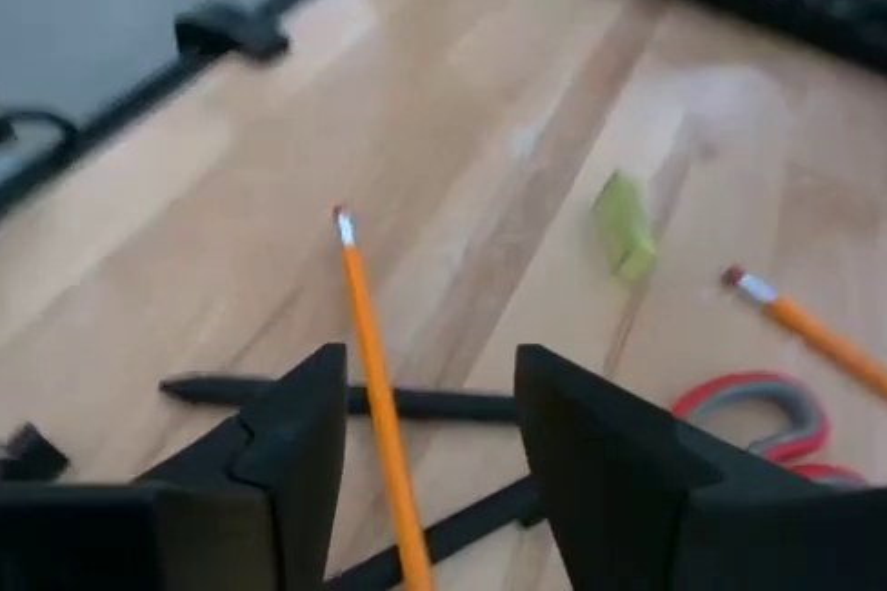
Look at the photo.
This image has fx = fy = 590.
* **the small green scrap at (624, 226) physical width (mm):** 24
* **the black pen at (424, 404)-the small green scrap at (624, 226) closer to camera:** black pen
